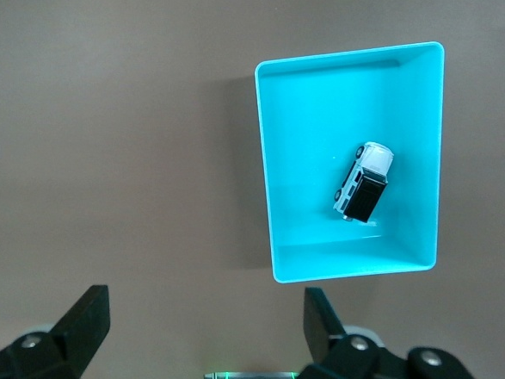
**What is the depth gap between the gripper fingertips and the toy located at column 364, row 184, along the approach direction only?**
~13.9 in.

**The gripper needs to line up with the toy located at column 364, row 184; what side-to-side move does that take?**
Right 8.7 in.

